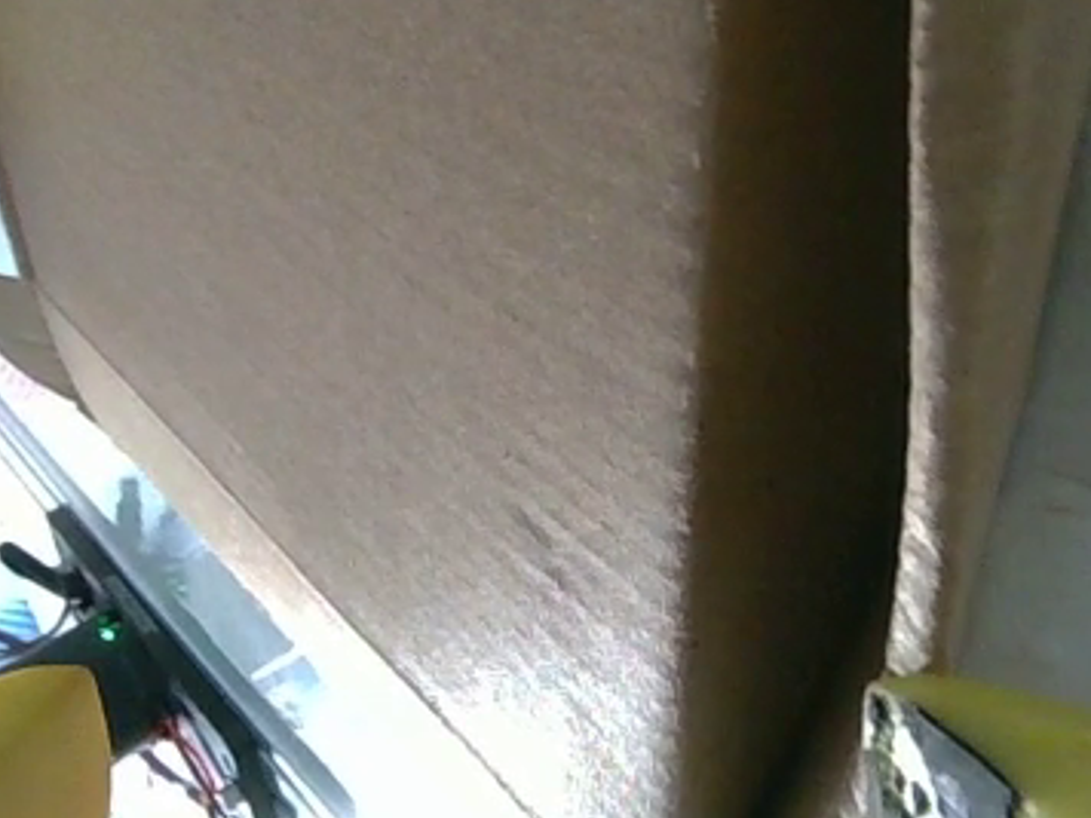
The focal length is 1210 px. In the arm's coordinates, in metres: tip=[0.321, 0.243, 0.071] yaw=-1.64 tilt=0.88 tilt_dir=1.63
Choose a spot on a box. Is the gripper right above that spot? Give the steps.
Box: pixel (433, 90)
Going straight down, the gripper lands at: (926, 420)
Gap right in the picture ≈ -0.054 m
Gap up in the picture ≈ 0.025 m
Picture right, in the arm's axes = (cos(yaw), sin(yaw)) = (cos(-1.64), sin(-1.64)) = (-0.069, -0.998)
Picture up, in the arm's axes = (-sin(yaw), cos(yaw)) = (0.998, -0.069)
Move = gap right × picture right + gap up × picture up = -0.054 × (-0.069, -0.998) + 0.025 × (0.998, -0.069) = (0.029, 0.052) m
Goal = tip + move = (0.321, 0.243) + (0.029, 0.052) = (0.350, 0.295) m
Length of the move = √(0.029² + 0.052²) = 0.060 m
Lined up (within 0.02 m)? 0.060 ≥ 0.02, so no
